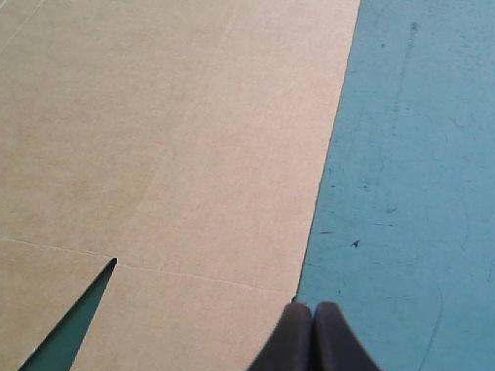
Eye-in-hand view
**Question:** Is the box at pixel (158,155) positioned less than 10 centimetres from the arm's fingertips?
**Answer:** no

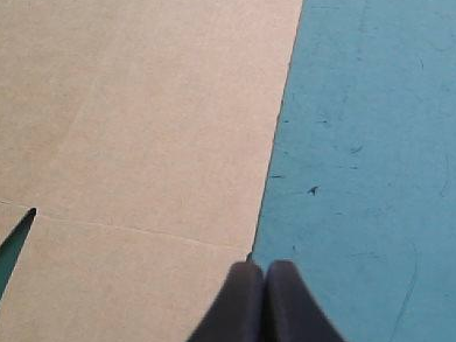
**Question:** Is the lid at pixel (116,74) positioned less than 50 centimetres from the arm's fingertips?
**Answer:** yes

